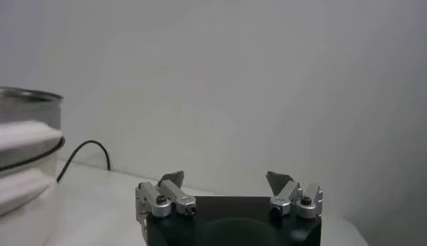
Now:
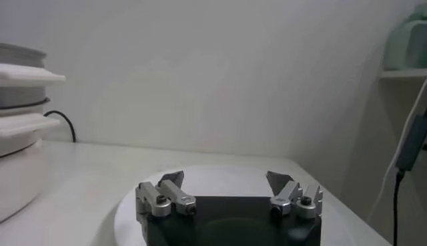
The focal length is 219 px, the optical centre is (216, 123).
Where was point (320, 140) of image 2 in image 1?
[394, 197]
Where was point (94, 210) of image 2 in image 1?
out of view
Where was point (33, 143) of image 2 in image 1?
[37, 195]
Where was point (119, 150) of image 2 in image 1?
hidden
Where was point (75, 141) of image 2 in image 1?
[109, 169]
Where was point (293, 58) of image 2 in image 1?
[356, 89]
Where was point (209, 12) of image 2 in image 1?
[249, 37]
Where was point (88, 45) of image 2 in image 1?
[124, 76]
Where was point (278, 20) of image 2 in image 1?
[337, 42]
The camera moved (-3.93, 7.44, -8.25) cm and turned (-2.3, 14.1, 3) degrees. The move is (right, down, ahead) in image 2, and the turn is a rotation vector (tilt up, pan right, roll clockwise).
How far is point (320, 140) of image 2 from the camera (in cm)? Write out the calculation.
Same point in image 1: (394, 197)
Lens distortion: small
Corrected for the turn = (394, 197) rotated by (2.3, -14.1, -3) degrees = (320, 171)
Disparity in y = 171 - 140 = 31 px
Pixels from centre = 171 - 123 = 48 px
Depth = (focal length · move down - pixels from centre · move ahead) / disparity = (219 · 7.44 - 48 · (-8.25)) / 31 = (1629.36 - (-396)) / 31 = 2025.36 / 31 = 65.3 cm
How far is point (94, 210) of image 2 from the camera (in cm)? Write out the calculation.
Same point in image 1: out of view, so can't triangulate
Depth by eye ≈ 32.4 cm
